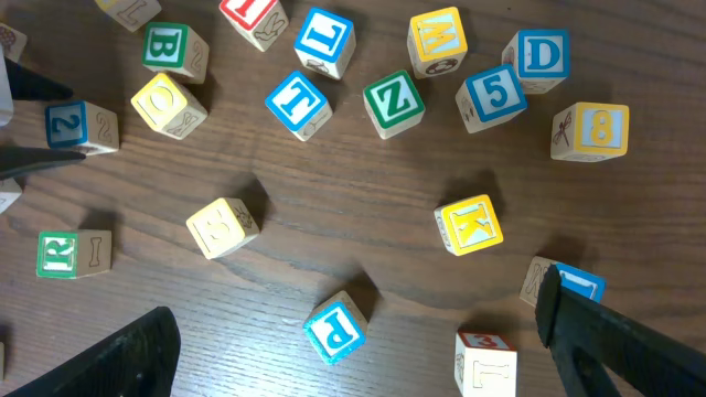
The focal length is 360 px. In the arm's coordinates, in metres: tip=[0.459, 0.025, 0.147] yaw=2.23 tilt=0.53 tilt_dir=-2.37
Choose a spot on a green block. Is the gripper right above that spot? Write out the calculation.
Green block: at (57, 249)
Going straight down, the gripper lands at: (365, 269)
Offset right in the picture ≈ -0.202 m
Offset up in the picture ≈ 0.014 m
Picture right, in the arm's axes = (cos(yaw), sin(yaw)) = (cos(2.23), sin(2.23)) = (-0.612, 0.790)
Picture up, in the arm's axes = (-sin(yaw), cos(yaw)) = (-0.790, -0.612)
Move = offset right × picture right + offset up × picture up = -0.202 × (-0.612, 0.790) + 0.014 × (-0.790, -0.612) = (0.113, -0.168) m
Target = tip + move = (0.459, 0.025) + (0.113, -0.168) = (0.572, -0.143) m
Distance to move = √(0.113² + (-0.168)²) = 0.202 m
Lined up (within 0.02 m)? 0.202 ≥ 0.02, so no
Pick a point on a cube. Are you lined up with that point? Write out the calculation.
Cube: at (591, 126)
Going straight down, the gripper lands at: (365, 269)
Offset right in the picture ≈ 0.136 m
Offset up in the picture ≈ 0.088 m
Picture right, in the arm's axes = (cos(yaw), sin(yaw)) = (cos(2.23), sin(2.23)) = (-0.612, 0.790)
Picture up, in the arm's axes = (-sin(yaw), cos(yaw)) = (-0.790, -0.612)
Move = offset right × picture right + offset up × picture up = 0.136 × (-0.612, 0.790) + 0.088 × (-0.790, -0.612) = (-0.153, 0.054) m
Target = tip + move = (0.459, 0.025) + (-0.153, 0.054) = (0.306, 0.079) m
Distance to move = √((-0.153)² + 0.054²) = 0.162 m
Lined up (within 0.02 m)? 0.162 ≥ 0.02, so no
